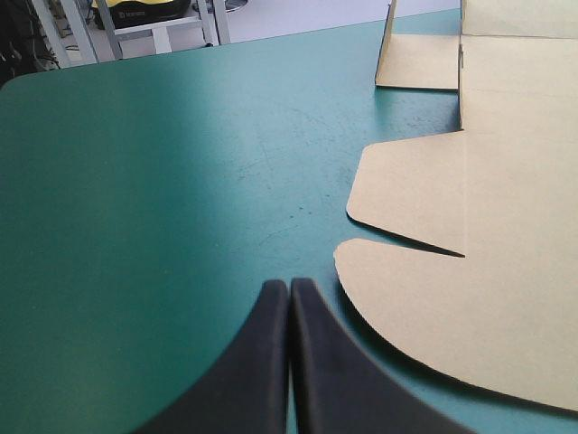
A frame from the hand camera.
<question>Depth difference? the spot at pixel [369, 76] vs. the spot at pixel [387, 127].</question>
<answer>10.4 centimetres</answer>
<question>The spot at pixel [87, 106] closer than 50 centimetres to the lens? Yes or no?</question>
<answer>No</answer>
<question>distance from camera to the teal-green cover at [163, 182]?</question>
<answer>46.0 centimetres</answer>
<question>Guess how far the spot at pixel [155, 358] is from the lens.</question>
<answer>30.5 centimetres</answer>
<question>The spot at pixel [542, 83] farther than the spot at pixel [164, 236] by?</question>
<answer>15.6 centimetres</answer>
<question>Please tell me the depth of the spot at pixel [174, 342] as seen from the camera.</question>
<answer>31.3 centimetres</answer>
